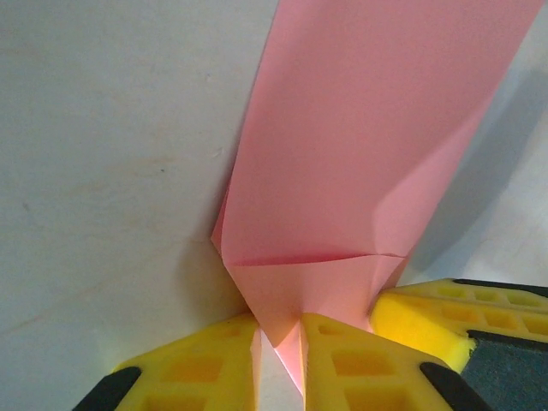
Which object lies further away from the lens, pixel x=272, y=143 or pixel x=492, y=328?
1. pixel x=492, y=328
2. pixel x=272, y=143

1

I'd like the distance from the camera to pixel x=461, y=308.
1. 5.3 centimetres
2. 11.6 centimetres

2

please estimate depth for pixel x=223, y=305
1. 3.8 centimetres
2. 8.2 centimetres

2

